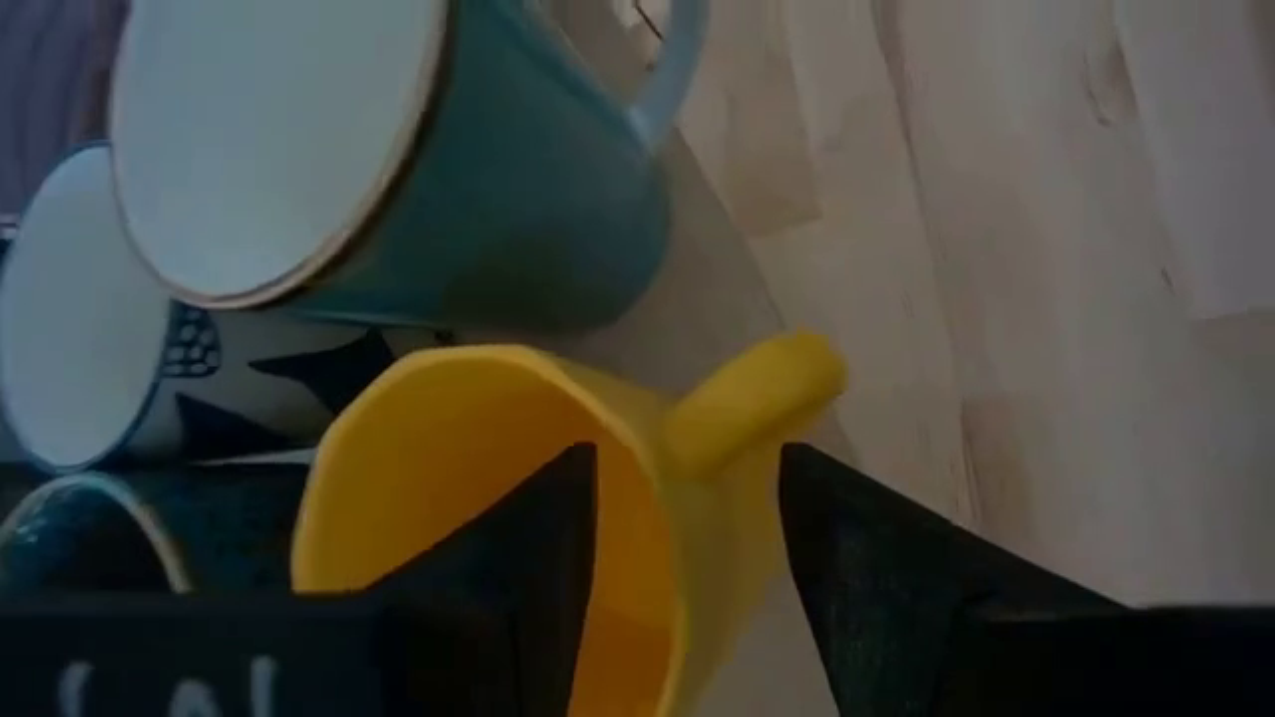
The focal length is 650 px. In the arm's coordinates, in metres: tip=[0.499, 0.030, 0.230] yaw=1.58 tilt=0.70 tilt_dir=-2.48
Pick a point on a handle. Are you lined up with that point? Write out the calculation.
Handle: at (758, 389)
Spot straight below the gripper: (734, 477)
Gap right in the picture: about 0.006 m
Gap up in the picture: about 0.017 m
Picture right, in the arm's axes = (cos(yaw), sin(yaw)) = (cos(1.58), sin(1.58)) = (-0.009, 1.000)
Picture up, in the arm's axes = (-sin(yaw), cos(yaw)) = (-1.000, -0.009)
Move = gap right * picture right + gap up * picture up = 0.006 * (-0.009, 1.000) + 0.017 * (-1.000, -0.009) = (-0.017, 0.006) m
New position = tip + move = (0.499, 0.030) + (-0.017, 0.006) = (0.482, 0.036) m
Length of the move = sqrt((-0.017)^2 + 0.006^2) = 0.018 m
Lined up (within 0.02 m)? 0.018 < 0.02, so yes
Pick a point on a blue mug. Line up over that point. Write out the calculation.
Blue mug: at (381, 182)
Spot straight below the gripper: (734, 477)
Gap right in the picture: about -0.043 m
Gap up in the picture: about 0.048 m
Picture right, in the arm's axes = (cos(yaw), sin(yaw)) = (cos(1.58), sin(1.58)) = (-0.009, 1.000)
Picture up, in the arm's axes = (-sin(yaw), cos(yaw)) = (-1.000, -0.009)
Move = gap right * picture right + gap up * picture up = -0.043 * (-0.009, 1.000) + 0.048 * (-1.000, -0.009) = (-0.048, -0.043) m
New position = tip + move = (0.499, 0.030) + (-0.048, -0.043) = (0.451, -0.013) m
Length of the move = sqrt((-0.048)^2 + (-0.043)^2) = 0.064 m
Already lined up (within 0.02 m)? 0.064 >= 0.02, so no
